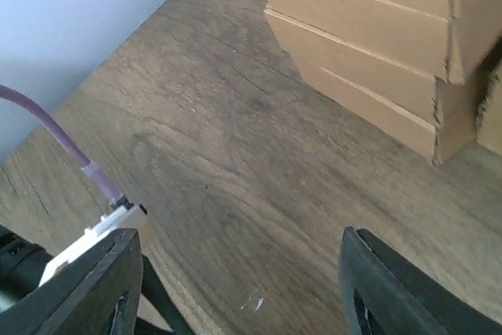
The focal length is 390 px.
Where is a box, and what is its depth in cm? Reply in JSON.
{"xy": [422, 95], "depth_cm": 29.8}
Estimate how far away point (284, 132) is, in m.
0.453
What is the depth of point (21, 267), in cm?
25.7
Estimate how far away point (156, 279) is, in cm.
30.4
